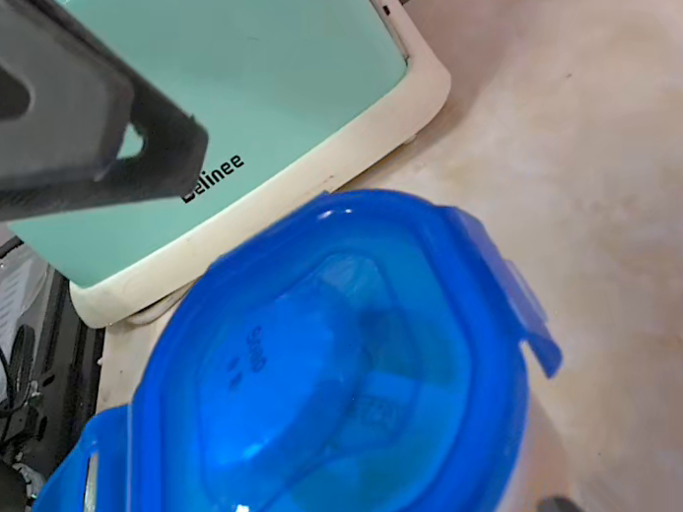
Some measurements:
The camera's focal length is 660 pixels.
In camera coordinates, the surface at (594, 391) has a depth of 26.0 cm.
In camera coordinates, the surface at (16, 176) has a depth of 10.5 cm.
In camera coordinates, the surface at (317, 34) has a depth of 33.4 cm.
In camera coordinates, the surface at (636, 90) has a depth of 32.8 cm.
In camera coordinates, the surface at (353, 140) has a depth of 37.0 cm.
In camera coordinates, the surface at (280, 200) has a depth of 38.3 cm.
